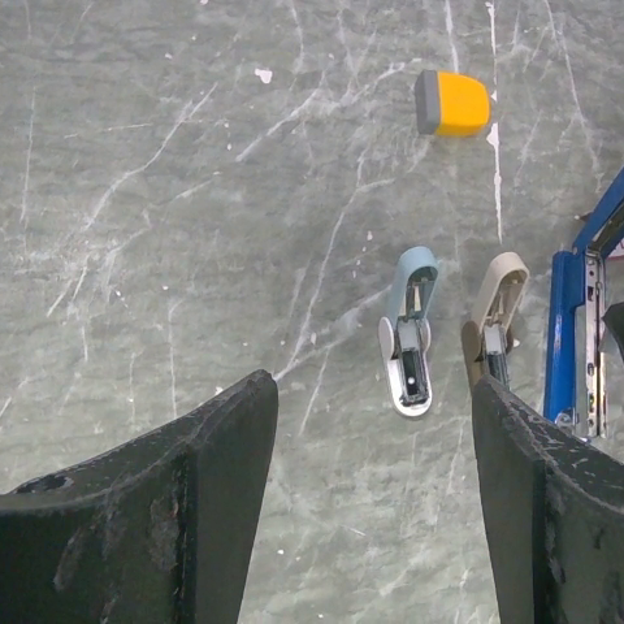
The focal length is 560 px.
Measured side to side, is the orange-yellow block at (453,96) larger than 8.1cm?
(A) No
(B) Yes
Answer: A
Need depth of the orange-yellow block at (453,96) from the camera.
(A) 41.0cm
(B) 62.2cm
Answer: A
